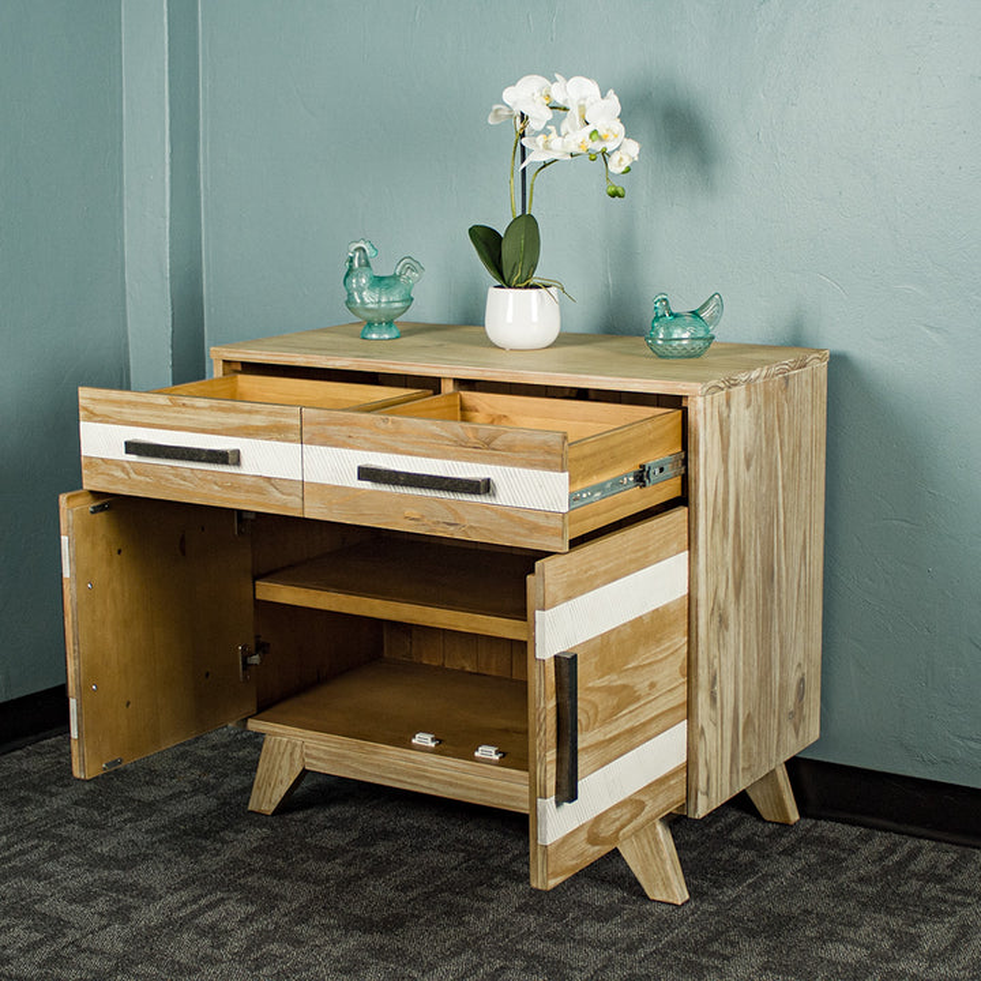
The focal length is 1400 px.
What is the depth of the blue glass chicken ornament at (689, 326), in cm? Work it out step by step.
Opposite edges: (650, 324), (719, 323)
Actual size ≈ 9.9 cm
Apparent size = √((719 - 650)² + (324 - 323)²) = 69 px
Depth = focal length · actual size / apparent size = 1400 · 9.9 / 69 = 200.9 cm
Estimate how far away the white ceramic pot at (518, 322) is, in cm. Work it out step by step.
Opposite edges: (484, 318), (561, 318)
Actual size ≈ 11.8 cm
Apparent size = 561 - 484 = 77 px
Depth = focal length · actual size / apparent size = 1400 · 11.8 / 77 = 214.5 cm
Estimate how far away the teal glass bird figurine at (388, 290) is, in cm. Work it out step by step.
Opposite edges: (369, 241), (369, 339)
Actual size ≈ 16.0 cm
Apparent size = 339 - 241 = 98 px
Depth = focal length · actual size / apparent size = 1400 · 16.0 / 98 = 228.6 cm
